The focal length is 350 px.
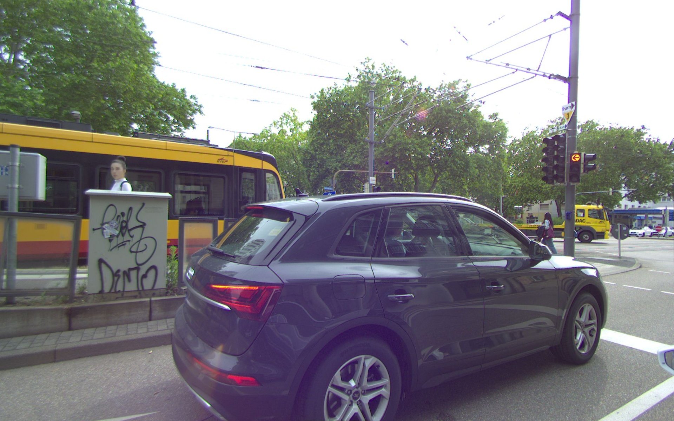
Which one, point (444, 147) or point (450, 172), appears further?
point (450, 172)

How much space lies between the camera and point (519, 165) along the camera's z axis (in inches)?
2958

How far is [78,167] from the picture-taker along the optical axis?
8.54 metres

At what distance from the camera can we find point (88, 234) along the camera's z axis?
391 cm

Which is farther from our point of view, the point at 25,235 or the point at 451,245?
the point at 25,235

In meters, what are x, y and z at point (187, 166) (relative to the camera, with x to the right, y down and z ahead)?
(-4.33, -1.28, 9.84)

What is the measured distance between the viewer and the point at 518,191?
74.6 m

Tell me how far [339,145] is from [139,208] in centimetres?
5248

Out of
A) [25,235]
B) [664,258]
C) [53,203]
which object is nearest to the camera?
[25,235]

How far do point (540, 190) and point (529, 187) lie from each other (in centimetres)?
790

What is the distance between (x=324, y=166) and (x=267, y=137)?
1445cm

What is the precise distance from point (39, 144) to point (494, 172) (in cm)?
4572

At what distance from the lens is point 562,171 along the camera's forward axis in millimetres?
10012

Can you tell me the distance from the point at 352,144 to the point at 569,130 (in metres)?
35.1

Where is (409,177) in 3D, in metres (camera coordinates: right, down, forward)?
(10.68, -5.26, 52.80)

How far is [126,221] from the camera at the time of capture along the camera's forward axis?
162 inches

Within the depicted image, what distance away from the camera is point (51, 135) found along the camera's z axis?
8.30m

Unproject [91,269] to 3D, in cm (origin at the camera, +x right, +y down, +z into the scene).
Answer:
(-281, 62, 392)

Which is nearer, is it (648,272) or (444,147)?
(648,272)

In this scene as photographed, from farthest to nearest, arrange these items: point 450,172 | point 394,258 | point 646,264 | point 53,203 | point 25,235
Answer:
point 450,172
point 646,264
point 53,203
point 25,235
point 394,258

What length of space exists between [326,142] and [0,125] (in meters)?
39.3

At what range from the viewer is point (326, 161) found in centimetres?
4465

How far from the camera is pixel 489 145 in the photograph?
42.7 metres
